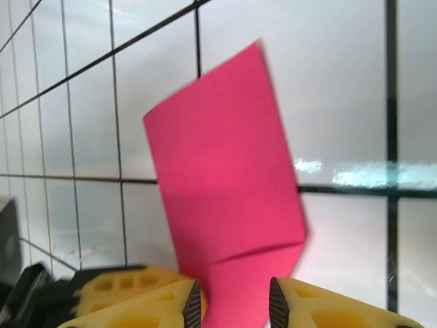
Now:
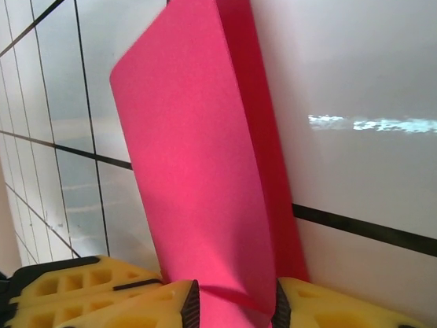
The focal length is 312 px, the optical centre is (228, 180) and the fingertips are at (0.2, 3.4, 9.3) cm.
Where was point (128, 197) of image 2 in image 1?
[152, 208]
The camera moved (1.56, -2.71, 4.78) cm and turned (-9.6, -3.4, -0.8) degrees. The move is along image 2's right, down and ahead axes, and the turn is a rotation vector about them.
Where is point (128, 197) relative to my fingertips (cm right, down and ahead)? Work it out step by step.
In image 1: (152, 208)
Lens distortion: small
Corrected for the turn = (152, 208) rotated by (9.6, 3.4, 0.8) degrees = (171, 155)
Shift in x = 171 - 128 = 43 px
Pixels from centre = 171 - 228 = -57 px
Depth = (focal length * move right - pixels from centre * move ahead) / shift = (312 * 1.56 - (-57) * 4.78) / 43 = (486.72 - (-272.46)) / 43 = 759.18 / 43 = 17.7 cm
Right of the camera = (x - centre x) * depth / focal length = (128 - 228) * 17.7 / 312 = -5.7 cm
Down from the camera = (y - centre y) * depth / focal length = (197 - 180) * 17.7 / 312 = 1.0 cm
Offset = (right, down, depth) - fingertips = (-5.7, 1.0, 17.7) - (0.2, 3.4, 9.3) = (-5.9, -2.4, 8.4) cm
Between the fingers? no
